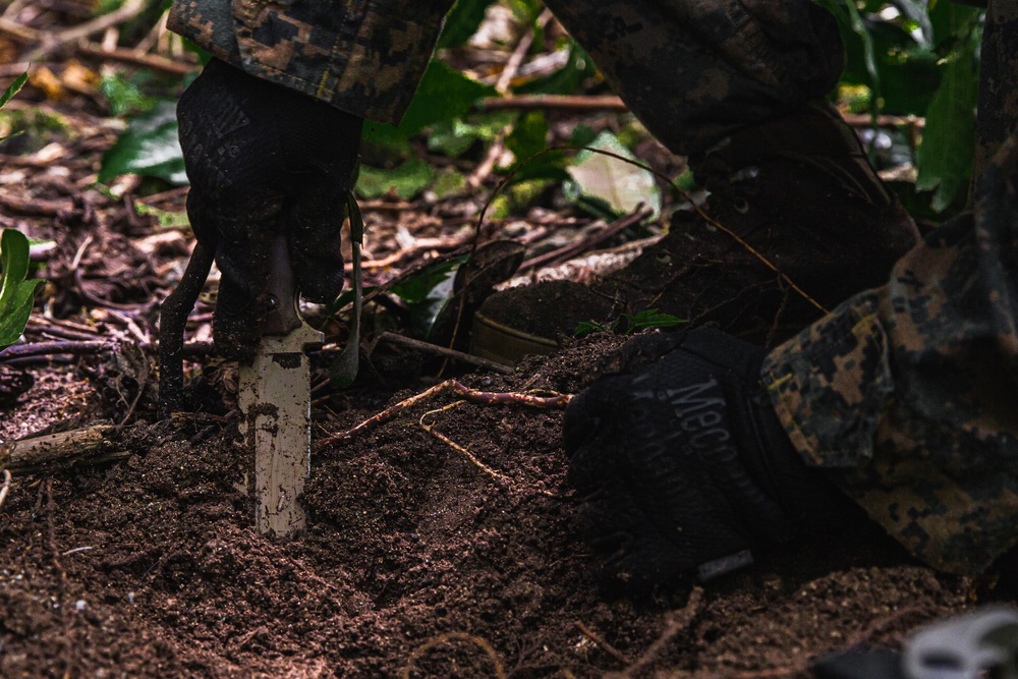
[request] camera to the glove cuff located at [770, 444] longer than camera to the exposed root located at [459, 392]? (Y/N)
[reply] N
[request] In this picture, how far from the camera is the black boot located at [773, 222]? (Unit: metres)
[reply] 0.987m
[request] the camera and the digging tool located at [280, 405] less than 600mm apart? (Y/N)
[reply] N
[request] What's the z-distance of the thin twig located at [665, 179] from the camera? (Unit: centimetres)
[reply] 103.2cm
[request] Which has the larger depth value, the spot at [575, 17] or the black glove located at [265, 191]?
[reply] the spot at [575, 17]
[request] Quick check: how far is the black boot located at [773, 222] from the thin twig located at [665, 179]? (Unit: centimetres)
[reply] 8.9cm
